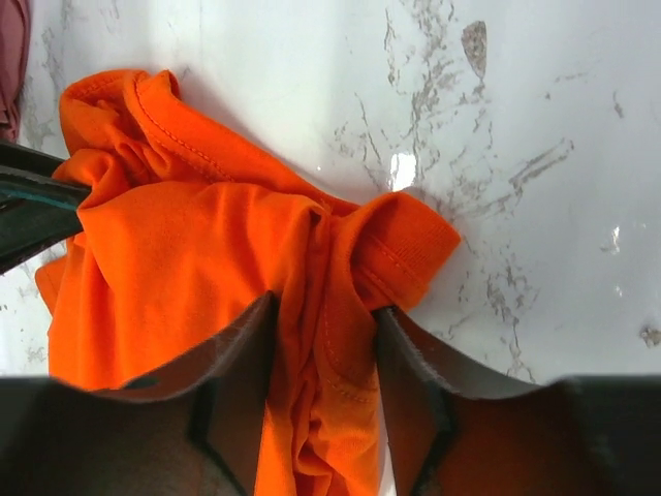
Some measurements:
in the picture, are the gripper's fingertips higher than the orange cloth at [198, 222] no
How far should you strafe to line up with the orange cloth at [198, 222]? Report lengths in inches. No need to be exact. left 2 inches
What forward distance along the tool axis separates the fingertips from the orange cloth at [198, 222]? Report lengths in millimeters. about 28 millimeters
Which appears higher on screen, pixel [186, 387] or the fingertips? the fingertips
